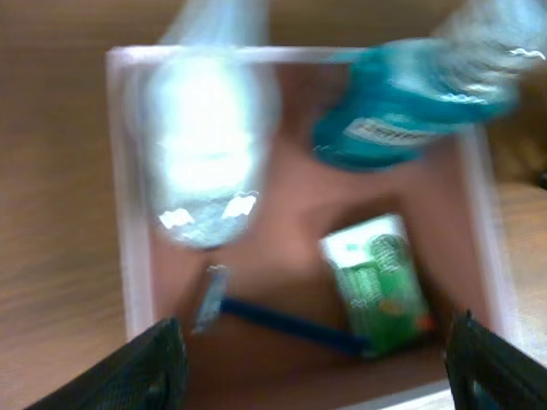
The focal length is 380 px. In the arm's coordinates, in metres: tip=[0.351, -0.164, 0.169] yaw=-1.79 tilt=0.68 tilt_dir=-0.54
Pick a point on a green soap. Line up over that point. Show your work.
Green soap: pixel (366, 250)
Going straight down, the gripper lands at: (254, 293)
Gap right in the image ~ 0.075 m
Gap up in the image ~ 0.032 m
Image right, in the arm's axes = (cos(yaw), sin(yaw)) = (cos(-1.79), sin(-1.79)) = (-0.217, -0.976)
Image up, in the arm's axes = (-sin(yaw), cos(yaw)) = (0.976, -0.217)
Move = gap right * image right + gap up * image up = 0.075 * (-0.217, -0.976) + 0.032 * (0.976, -0.217) = (0.015, -0.080) m
Target = tip + move = (0.351, -0.164) + (0.015, -0.080) = (0.366, -0.244) m
Length of the move = sqrt(0.015**2 + (-0.080)**2) = 0.081 m
Lined up to begin with (within 0.02 m)? 0.081 >= 0.02, so no
